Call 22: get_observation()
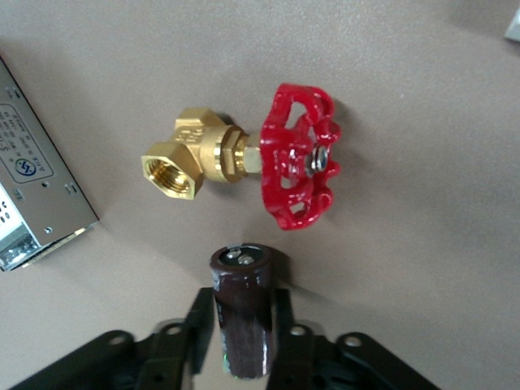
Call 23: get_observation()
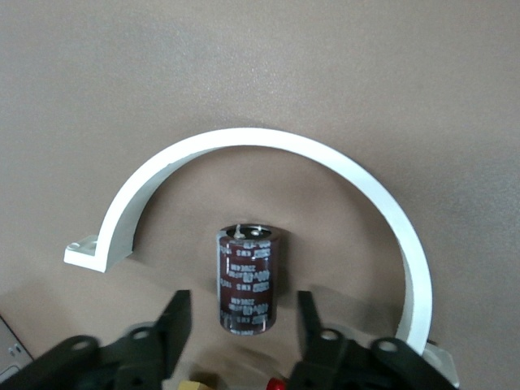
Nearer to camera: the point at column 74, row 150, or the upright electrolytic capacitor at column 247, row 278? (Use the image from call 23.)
the upright electrolytic capacitor at column 247, row 278
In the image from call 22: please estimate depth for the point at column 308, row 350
0.105 m
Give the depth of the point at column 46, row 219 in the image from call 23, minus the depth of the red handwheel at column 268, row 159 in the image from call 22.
0.099 m
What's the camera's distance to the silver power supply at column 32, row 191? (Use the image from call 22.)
0.173 m
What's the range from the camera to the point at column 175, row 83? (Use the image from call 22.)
0.149 m
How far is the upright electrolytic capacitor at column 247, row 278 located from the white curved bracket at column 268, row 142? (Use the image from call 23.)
0.061 m
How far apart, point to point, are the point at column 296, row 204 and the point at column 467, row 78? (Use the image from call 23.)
0.090 m
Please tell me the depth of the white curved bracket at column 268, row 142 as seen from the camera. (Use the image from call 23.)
0.132 m
